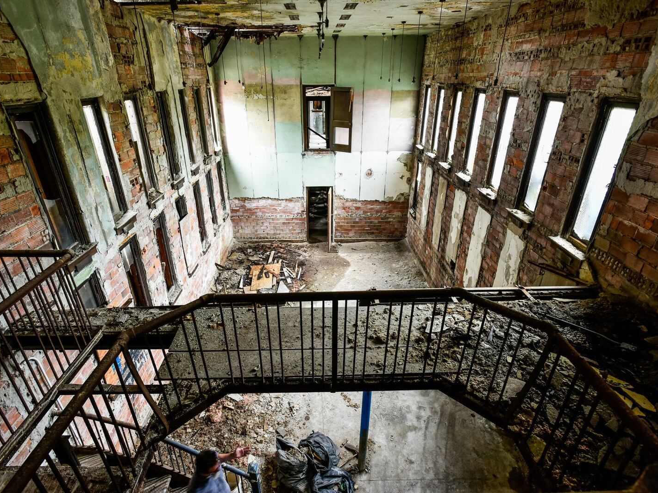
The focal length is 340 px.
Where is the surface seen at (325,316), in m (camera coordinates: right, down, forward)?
(-0.04, 0.82, 3.98)

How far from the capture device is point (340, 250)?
33.7ft

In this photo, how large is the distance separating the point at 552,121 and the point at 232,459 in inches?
216

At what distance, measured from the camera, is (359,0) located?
4.64m

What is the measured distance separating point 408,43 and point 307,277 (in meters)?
6.55

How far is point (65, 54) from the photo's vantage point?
3552 millimetres

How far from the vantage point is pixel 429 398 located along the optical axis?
5126mm

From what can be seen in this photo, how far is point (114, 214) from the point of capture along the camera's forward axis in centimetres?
446

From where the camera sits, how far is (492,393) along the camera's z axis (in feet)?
9.16

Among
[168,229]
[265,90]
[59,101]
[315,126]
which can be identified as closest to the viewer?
[59,101]

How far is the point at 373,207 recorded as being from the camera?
10283 mm

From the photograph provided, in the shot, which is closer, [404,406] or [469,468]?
[469,468]

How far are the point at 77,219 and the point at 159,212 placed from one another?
188cm

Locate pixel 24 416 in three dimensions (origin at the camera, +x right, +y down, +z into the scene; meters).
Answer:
(-2.79, 1.55, 3.01)

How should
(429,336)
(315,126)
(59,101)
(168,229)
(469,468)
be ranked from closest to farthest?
1. (429,336)
2. (59,101)
3. (469,468)
4. (168,229)
5. (315,126)

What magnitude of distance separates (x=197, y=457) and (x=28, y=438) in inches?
63.3

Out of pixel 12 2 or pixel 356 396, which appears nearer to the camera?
pixel 12 2

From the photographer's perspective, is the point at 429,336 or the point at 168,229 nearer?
the point at 429,336

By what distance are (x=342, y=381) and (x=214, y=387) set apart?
3.68 feet

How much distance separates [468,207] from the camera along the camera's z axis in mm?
6171

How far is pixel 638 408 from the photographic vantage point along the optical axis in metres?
2.35

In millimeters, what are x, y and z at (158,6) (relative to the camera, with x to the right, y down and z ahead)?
(-2429, -3414, 4719)

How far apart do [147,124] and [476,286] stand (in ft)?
20.3
